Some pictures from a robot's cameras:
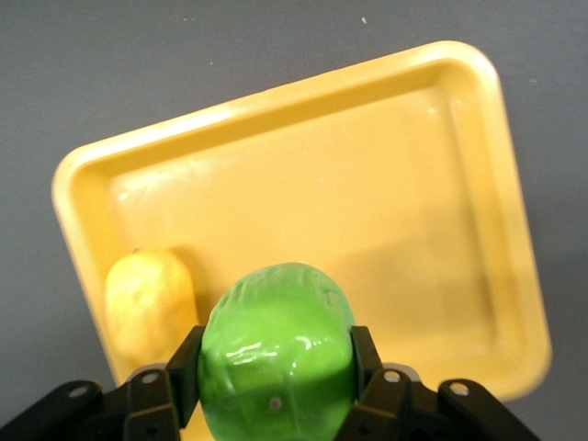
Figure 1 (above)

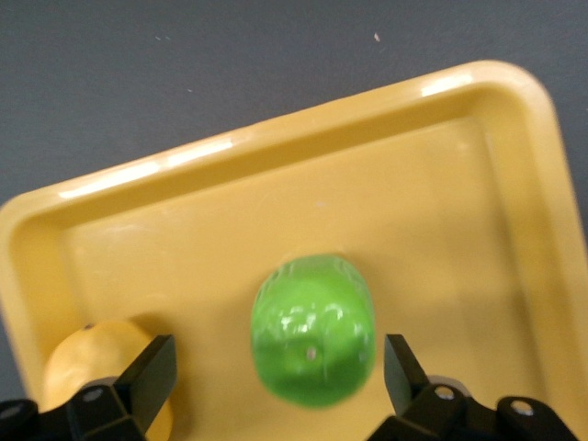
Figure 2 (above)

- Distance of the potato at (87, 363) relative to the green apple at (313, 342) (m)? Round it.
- approximately 0.12 metres
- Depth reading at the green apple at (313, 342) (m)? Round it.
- approximately 0.15 metres
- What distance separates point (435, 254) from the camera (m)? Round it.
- approximately 0.22 metres
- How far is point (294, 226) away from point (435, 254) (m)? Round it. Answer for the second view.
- approximately 0.09 metres
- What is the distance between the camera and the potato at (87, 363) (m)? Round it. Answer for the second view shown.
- approximately 0.18 metres
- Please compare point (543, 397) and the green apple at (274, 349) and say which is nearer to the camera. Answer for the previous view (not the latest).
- the green apple at (274, 349)
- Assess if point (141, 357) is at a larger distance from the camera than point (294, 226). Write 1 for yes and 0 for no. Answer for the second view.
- 0
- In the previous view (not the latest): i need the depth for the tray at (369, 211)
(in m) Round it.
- approximately 0.28 metres
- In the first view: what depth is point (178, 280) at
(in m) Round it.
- approximately 0.26 metres
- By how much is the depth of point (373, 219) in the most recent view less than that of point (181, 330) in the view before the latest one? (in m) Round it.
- 0.04 metres
